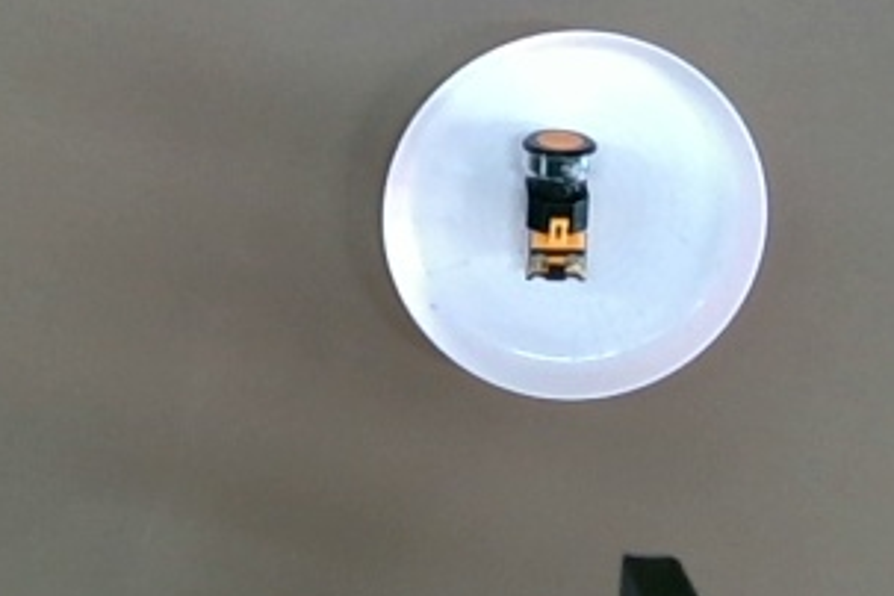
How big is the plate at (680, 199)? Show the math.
Physical span ≈ 18.4 cm
Edges: (385, 215), (765, 215)
Span in pixels = 765 - 385 = 380 px
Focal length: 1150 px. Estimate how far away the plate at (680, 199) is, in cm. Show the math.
Distance = focal length · physical span / span in pixels = 1150 · 18.4 / 380 = 55.7 cm
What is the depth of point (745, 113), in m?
0.56
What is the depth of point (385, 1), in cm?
55.4
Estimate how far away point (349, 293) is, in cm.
58.7
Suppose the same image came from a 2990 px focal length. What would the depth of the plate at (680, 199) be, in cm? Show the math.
Distance = focal length · physical span / span in pixels = 2990 · 18.4 / 380 = 144.8 cm
